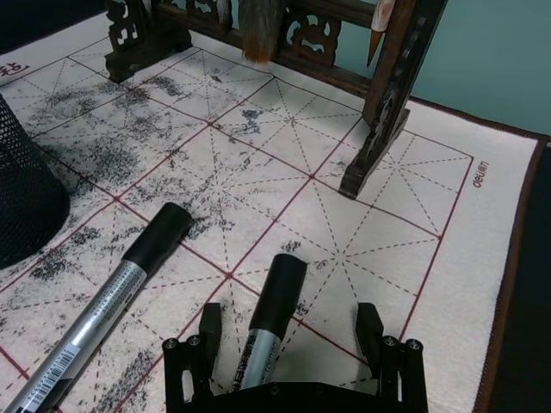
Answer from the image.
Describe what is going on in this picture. Two markers lie on a pale mat printed with red grid lines and dashed guides, which is smudged with dark marks. A carved dark wooden stand with brushes hanging from it is at the back, and a mesh container sits at the left. The gripper's two black fingers are open on either side of one of the markers.
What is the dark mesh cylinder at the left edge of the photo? A mesh pen holder
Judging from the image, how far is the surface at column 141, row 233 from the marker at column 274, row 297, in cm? Straight-line distance, the surface at column 141, row 233 to the marker at column 274, row 297: 8.8 centimeters.
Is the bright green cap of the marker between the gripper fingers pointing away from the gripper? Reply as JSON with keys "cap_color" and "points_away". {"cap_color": "black, not bright green", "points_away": true}
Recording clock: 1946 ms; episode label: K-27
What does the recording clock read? 1946 ms
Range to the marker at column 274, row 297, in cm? From the viewpoint of this photo, the marker at column 274, row 297 is 17.5 centimeters away.
